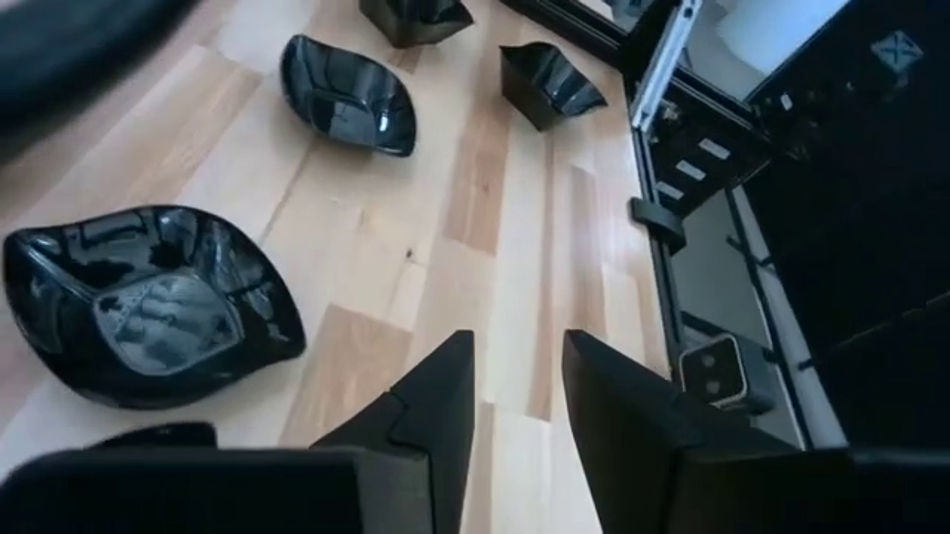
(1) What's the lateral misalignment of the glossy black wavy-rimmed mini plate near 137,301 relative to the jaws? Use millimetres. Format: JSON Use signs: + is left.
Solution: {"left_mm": 140}
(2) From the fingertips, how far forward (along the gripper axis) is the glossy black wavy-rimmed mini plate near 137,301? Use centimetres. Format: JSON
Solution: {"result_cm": 6.9}
